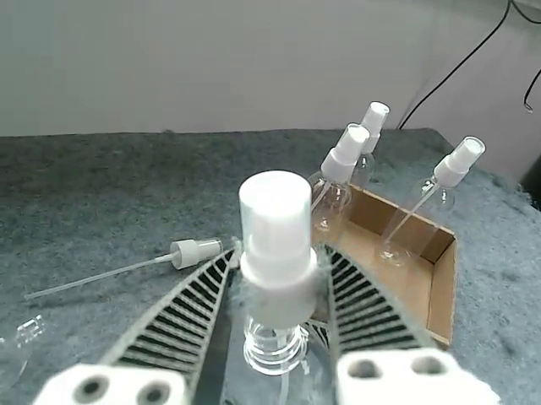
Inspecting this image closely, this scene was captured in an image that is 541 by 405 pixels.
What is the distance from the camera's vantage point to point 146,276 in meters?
0.306

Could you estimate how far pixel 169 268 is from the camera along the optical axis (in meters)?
0.318

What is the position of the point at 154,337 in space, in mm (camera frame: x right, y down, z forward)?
(-28, 32, 91)

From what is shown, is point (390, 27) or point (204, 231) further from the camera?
point (390, 27)

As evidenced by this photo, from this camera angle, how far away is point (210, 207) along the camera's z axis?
39.1 cm

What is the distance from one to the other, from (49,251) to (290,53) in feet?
1.170

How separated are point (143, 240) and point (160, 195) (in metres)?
0.066

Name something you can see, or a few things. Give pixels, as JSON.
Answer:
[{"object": "thin black cable", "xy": [456, 68]}]

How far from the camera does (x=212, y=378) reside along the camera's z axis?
0.088 metres

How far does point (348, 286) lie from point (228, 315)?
0.114ft

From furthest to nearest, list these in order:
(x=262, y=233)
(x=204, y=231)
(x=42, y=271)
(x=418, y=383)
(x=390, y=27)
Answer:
(x=390, y=27) > (x=204, y=231) > (x=42, y=271) > (x=262, y=233) > (x=418, y=383)

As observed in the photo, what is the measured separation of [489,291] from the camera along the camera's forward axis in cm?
39.6

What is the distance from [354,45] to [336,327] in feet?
1.670

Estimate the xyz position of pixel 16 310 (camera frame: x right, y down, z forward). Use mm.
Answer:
(-172, 72, 258)

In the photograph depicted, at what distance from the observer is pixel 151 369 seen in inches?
3.19

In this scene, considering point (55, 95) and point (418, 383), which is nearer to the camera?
point (418, 383)

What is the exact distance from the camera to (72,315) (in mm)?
265

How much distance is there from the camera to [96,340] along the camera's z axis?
25.5 centimetres
